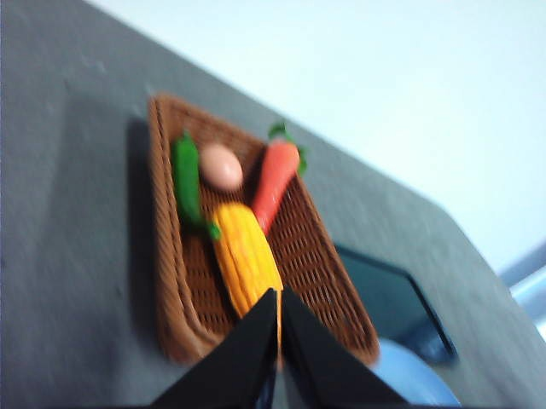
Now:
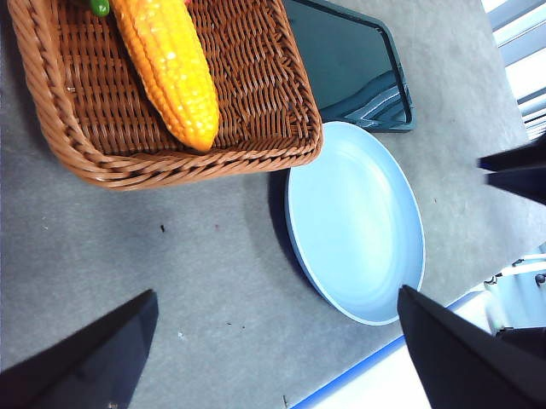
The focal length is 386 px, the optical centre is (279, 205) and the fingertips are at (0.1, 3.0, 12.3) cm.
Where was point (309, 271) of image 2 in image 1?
out of view
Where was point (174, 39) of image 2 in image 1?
[259, 259]
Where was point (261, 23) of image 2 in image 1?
[316, 256]
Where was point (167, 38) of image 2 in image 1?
[254, 258]
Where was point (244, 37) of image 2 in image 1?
[302, 267]
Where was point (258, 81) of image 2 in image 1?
[315, 299]
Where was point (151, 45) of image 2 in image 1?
[241, 263]
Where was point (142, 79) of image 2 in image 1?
[229, 288]
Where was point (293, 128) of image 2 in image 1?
[350, 337]
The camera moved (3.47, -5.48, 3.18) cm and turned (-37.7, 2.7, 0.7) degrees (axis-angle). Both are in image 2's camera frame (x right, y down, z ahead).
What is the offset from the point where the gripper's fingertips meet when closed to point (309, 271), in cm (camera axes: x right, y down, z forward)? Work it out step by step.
In image 1: out of view, so can't triangulate
Estimated depth ≈ 32.4 cm
Right of the camera = (x - centre x) × depth / focal length = (309 - 279) × 32.4 / 386 = 2.5 cm
Down from the camera = (y - centre y) × depth / focal length = (271 - 205) × 32.4 / 386 = 5.5 cm
From the fingertips = (right, down, depth) - fingertips = (2.5, 5.5, 32.4) - (0.1, 3.0, 12.3) = (2.4, 2.5, 20.1) cm
Between the fingers? no
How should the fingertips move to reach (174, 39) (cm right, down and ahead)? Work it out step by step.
In image 1: (259, 259)
Lens distortion: small
Corrected for the turn = (259, 259) rotated by (37.7, -2.7, -0.7) degrees = (235, -15)
Shift in x = 235 - 174 = 61 px
Pixels from centre = 235 - 279 = -44 px
Depth = (focal length × move right - pixels from centre × move ahead) / shift = (386 × 3.47 - (-44) × 3.18) / 61 = (1339.42 - (-139.92)) / 61 = 1479.34 / 61 = 24.3 cm
Right of the camera = (x - centre x) × depth / focal length = (174 - 279) × 24.3 / 386 = -6.6 cm
Down from the camera = (y - centre y) × depth / focal length = (39 - 205) × 24.3 / 386 = -10.5 cm
From the fingertips = (right, down, depth) - fingertips = (-6.6, -10.5, 24.3) - (0.1, 3.0, 12.3) = (-6.7, -13.5, 12.0) cm
Between the fingers? no
